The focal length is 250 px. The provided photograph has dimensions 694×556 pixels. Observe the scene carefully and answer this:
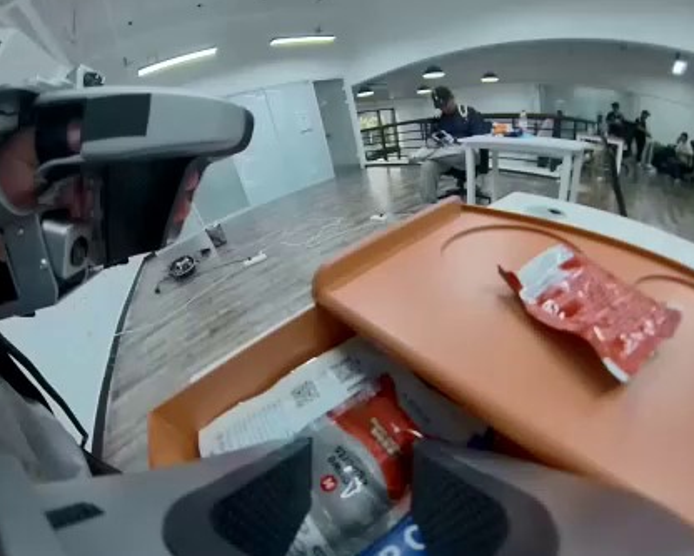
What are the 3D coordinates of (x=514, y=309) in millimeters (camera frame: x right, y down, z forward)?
(70, 12, 92)

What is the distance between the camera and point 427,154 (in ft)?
7.049

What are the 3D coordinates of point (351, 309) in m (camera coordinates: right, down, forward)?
(0.002, 0.014, 0.113)

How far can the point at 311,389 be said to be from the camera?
11.9 centimetres

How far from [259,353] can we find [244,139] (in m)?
0.108

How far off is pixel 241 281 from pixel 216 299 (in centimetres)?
27.4

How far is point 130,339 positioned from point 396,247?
8.658ft

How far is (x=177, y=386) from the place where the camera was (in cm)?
123.9

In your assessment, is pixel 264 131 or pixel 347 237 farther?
pixel 264 131

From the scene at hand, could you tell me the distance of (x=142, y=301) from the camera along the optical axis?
8.170 feet

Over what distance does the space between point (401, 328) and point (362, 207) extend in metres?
3.238

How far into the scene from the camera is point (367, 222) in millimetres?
2681

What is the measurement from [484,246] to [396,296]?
69mm

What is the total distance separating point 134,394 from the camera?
125.3cm

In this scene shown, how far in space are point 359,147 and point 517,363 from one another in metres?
6.552

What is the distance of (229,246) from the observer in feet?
10.413

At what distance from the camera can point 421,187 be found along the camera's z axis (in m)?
2.355

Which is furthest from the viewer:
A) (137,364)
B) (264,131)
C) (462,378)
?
(264,131)

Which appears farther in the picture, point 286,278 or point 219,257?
point 219,257

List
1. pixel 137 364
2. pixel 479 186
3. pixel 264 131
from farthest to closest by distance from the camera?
1. pixel 264 131
2. pixel 479 186
3. pixel 137 364

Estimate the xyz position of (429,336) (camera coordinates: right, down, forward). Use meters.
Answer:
(0.031, 0.022, 0.090)

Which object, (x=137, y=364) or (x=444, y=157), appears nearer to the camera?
(x=137, y=364)

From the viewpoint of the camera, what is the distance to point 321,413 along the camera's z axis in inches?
4.25
